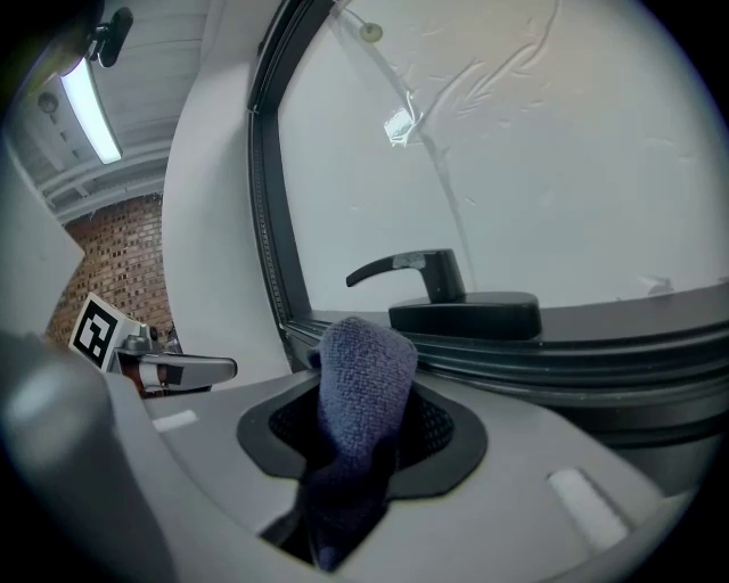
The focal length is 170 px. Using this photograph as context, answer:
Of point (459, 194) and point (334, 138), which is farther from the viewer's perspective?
point (334, 138)

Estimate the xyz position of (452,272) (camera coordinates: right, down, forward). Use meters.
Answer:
(0.059, -0.010, 0.108)

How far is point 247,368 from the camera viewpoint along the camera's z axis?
41.6cm

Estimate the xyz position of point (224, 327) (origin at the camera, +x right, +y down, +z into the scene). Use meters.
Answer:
(-0.386, 0.111, 0.394)

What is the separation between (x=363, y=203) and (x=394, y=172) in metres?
0.060

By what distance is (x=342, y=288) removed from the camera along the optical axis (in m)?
0.303

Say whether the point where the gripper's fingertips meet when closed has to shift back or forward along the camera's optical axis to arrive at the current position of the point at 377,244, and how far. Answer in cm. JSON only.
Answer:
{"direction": "forward", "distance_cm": 10.7}

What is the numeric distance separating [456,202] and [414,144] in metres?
0.077

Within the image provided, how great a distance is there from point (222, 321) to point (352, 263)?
0.415 meters

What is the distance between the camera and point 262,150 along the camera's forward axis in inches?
15.33

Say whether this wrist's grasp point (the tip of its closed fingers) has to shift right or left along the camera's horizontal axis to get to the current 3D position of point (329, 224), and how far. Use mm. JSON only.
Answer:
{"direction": "left", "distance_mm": 54}

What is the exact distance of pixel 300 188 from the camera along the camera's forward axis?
0.358 metres

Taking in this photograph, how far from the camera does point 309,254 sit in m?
0.386

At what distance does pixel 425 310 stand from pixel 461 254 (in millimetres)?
64

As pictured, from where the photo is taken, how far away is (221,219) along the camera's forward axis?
15.63 inches

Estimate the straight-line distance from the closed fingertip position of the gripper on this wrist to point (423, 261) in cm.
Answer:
8.6

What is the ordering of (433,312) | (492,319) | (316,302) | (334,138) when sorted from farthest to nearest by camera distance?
(316,302), (334,138), (433,312), (492,319)

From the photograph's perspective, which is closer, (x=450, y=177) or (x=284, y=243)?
(x=450, y=177)

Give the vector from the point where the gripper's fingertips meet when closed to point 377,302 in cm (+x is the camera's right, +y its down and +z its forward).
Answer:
(2.5, -3.2, 13.3)

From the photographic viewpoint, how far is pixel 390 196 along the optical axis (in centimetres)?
18.1

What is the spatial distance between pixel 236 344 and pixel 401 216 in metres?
0.521

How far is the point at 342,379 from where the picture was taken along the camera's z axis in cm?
6.2

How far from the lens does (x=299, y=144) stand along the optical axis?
322mm

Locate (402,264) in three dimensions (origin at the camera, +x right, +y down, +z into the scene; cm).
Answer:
(3.0, -1.8, 13.2)

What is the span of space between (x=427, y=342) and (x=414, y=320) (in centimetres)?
2.0

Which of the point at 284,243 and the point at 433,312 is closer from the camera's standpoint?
the point at 433,312

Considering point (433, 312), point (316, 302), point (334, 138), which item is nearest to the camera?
point (433, 312)
